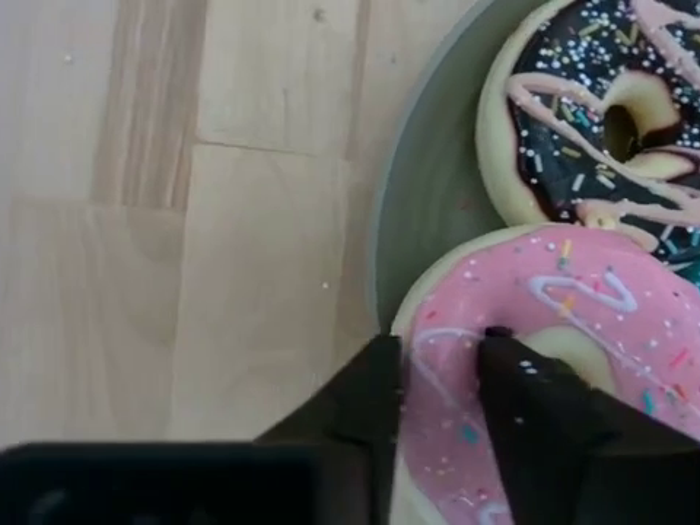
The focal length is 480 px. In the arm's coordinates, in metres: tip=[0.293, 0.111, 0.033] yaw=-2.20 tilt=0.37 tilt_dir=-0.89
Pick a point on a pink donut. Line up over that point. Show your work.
Pink donut: at (533, 279)
Going straight down, the gripper lands at: (440, 345)
Offset right in the image ≈ 0.016 m
Offset up in the image ≈ 0.015 m
Image right, in the arm's axes = (cos(yaw), sin(yaw)) = (cos(-2.20), sin(-2.20)) = (-0.589, -0.808)
Image up, in the arm's axes = (-sin(yaw), cos(yaw)) = (0.808, -0.589)
Move = offset right · image right + offset up · image up = 0.016 · (-0.589, -0.808) + 0.015 · (0.808, -0.589) = (0.003, -0.022) m
Goal = tip + move = (0.293, 0.111) + (0.003, -0.022) = (0.296, 0.089) m
Length of the move = √(0.003² + (-0.022)²) = 0.022 m
Lined up to begin with (within 0.02 m)? 0.022 ≥ 0.02, so no
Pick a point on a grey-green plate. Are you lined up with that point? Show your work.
Grey-green plate: at (436, 212)
Going straight down, the gripper lands at: (440, 345)
Offset right in the image ≈ 0.005 m
Offset up in the image ≈ 0.034 m
Image right, in the arm's axes = (cos(yaw), sin(yaw)) = (cos(-2.20), sin(-2.20)) = (-0.589, -0.808)
Image up, in the arm's axes = (-sin(yaw), cos(yaw)) = (0.808, -0.589)
Move = offset right · image right + offset up · image up = 0.005 · (-0.589, -0.808) + 0.034 · (0.808, -0.589) = (0.025, -0.024) m
Goal = tip + move = (0.293, 0.111) + (0.025, -0.024) = (0.318, 0.087) m
Length of the move = √(0.025² + (-0.024)²) = 0.035 m
Lined up (within 0.02 m)? 0.035 ≥ 0.02, so no
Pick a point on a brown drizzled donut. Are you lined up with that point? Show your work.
Brown drizzled donut: at (659, 60)
Going straight down, the gripper lands at: (440, 345)
Offset right in the image ≈ 0.057 m
Offset up in the image ≈ 0.070 m
Image right, in the arm's axes = (cos(yaw), sin(yaw)) = (cos(-2.20), sin(-2.20)) = (-0.589, -0.808)
Image up, in the arm's axes = (-sin(yaw), cos(yaw)) = (0.808, -0.589)
Move = offset right · image right + offset up · image up = 0.057 · (-0.589, -0.808) + 0.070 · (0.808, -0.589) = (0.023, -0.087) m
Goal = tip + move = (0.293, 0.111) + (0.023, -0.087) = (0.316, 0.024) m
Length of the move = √(0.023² + (-0.087)²) = 0.090 m
Lined up (within 0.02 m)? 0.090 ≥ 0.02, so no
